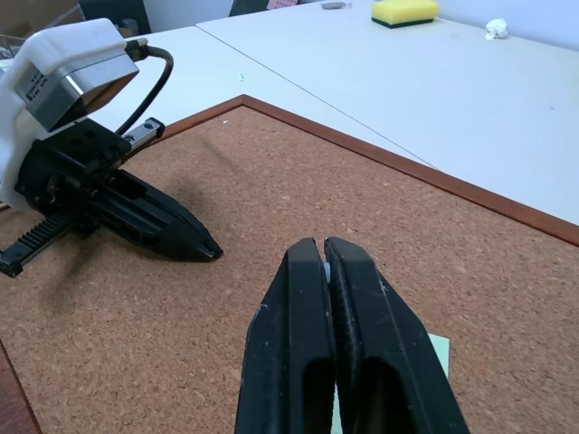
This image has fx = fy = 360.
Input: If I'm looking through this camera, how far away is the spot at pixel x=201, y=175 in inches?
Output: 10.8 inches
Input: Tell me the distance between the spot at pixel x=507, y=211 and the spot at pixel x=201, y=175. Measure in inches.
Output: 8.5 inches
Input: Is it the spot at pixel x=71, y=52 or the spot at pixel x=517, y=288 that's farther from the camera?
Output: the spot at pixel x=517, y=288
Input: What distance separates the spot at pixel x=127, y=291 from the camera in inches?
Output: 7.6 inches
